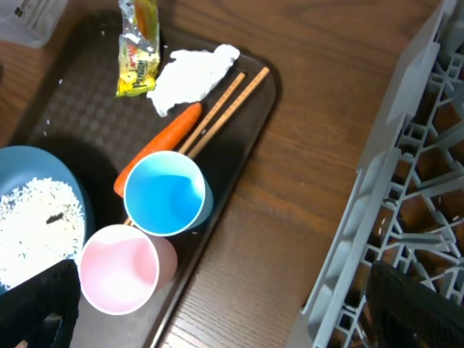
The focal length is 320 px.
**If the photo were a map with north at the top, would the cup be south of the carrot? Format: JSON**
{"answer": "yes"}

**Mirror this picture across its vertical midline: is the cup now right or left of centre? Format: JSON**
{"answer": "right"}

